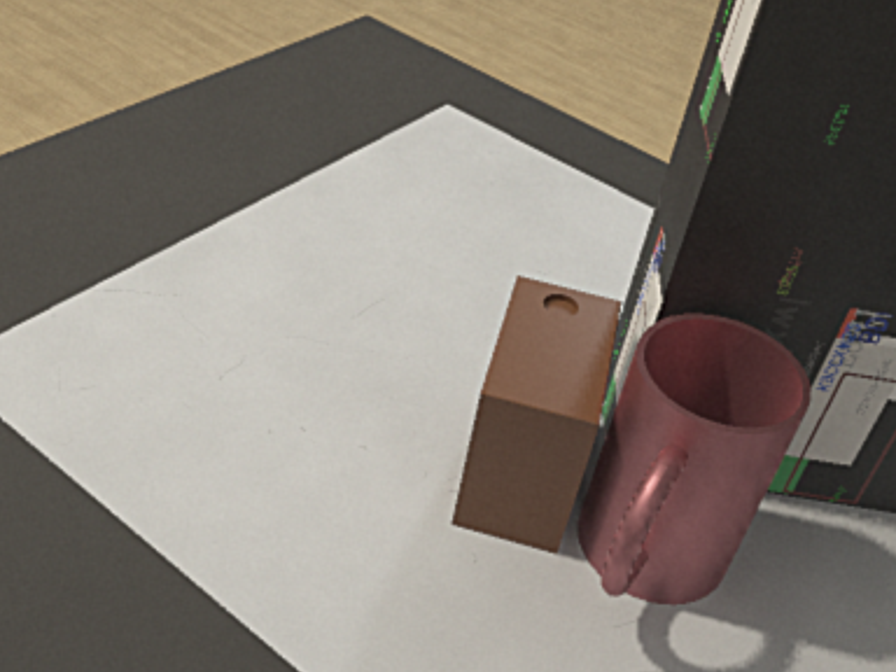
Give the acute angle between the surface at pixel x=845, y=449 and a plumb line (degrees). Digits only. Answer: 0
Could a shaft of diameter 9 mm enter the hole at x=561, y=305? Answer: yep
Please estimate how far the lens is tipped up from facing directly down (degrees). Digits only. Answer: 50
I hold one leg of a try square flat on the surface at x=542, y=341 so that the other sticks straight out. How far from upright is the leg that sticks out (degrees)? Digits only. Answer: 0
